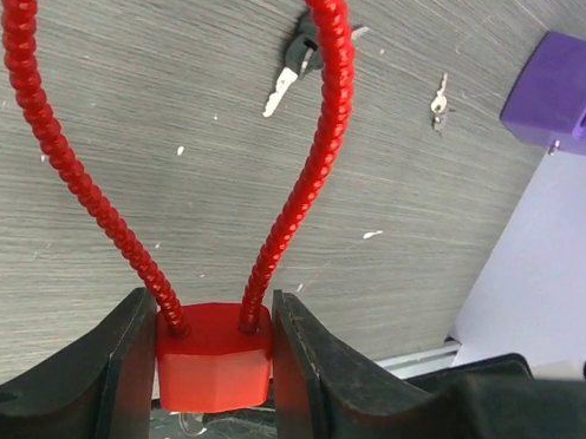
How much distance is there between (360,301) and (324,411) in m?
0.457

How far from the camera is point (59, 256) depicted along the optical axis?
0.269 metres

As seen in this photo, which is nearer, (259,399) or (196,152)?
(259,399)

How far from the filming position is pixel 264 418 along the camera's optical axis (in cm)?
17.4

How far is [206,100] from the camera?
0.295 m

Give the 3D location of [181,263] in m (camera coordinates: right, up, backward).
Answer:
(-0.075, -0.030, -0.334)

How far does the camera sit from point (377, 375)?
0.086m

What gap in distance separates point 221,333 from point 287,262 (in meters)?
0.274

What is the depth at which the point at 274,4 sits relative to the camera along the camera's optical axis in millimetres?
301

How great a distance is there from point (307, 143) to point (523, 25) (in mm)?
268

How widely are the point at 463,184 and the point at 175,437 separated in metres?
0.380

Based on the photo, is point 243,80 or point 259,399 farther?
point 243,80

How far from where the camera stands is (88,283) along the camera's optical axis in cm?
28.8

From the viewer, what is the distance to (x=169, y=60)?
268 millimetres

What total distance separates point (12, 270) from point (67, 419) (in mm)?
230

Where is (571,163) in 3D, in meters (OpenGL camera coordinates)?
(0.338, 0.068, -0.682)

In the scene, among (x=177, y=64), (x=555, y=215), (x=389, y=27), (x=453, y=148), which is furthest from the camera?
(x=555, y=215)

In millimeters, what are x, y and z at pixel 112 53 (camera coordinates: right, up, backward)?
(-89, 82, -245)

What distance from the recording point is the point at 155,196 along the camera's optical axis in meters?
0.297

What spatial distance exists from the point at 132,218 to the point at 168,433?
0.676ft

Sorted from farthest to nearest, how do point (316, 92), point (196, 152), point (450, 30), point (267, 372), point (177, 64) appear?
point (450, 30)
point (316, 92)
point (196, 152)
point (177, 64)
point (267, 372)

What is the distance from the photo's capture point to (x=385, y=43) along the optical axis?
383 millimetres

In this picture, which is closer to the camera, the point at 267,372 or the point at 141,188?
the point at 267,372
